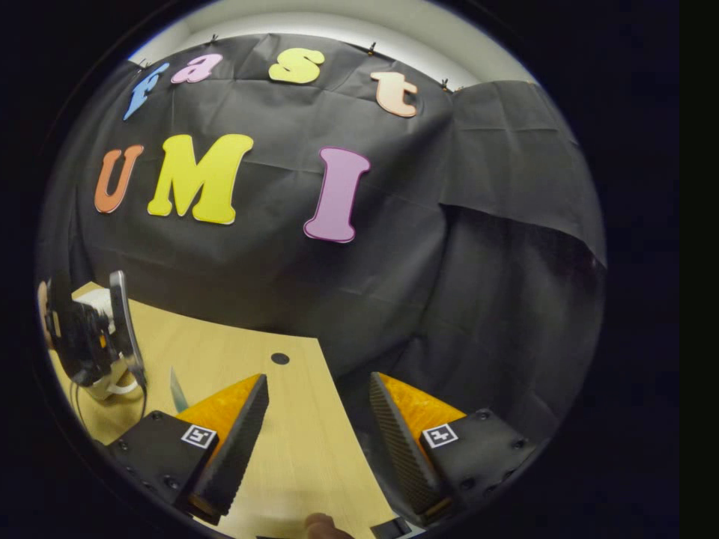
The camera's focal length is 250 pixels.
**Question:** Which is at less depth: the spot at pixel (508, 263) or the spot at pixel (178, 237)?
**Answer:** the spot at pixel (178, 237)

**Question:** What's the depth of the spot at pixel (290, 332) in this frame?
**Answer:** 74.8cm

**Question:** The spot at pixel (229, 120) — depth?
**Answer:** 53.3cm

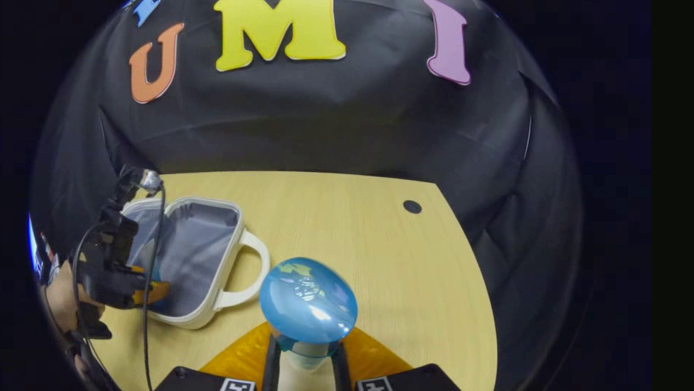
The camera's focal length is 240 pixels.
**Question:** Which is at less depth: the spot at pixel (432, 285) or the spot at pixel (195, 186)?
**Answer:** the spot at pixel (432, 285)

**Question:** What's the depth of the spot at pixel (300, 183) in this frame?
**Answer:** 63.9cm

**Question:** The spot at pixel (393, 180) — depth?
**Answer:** 69.9cm

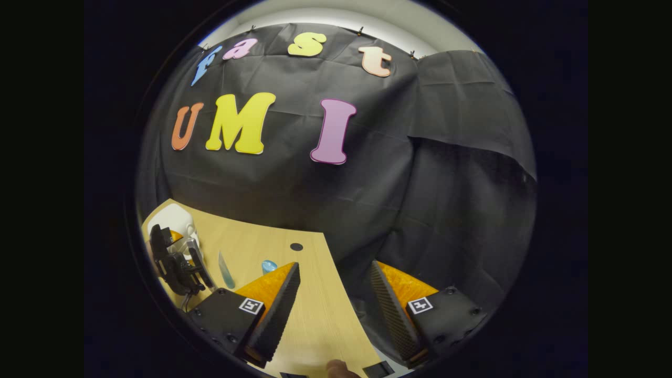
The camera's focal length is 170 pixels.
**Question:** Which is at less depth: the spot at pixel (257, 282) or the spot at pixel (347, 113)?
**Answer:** the spot at pixel (257, 282)

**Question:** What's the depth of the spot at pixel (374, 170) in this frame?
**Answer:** 77.9cm

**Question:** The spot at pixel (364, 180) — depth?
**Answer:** 77.6cm

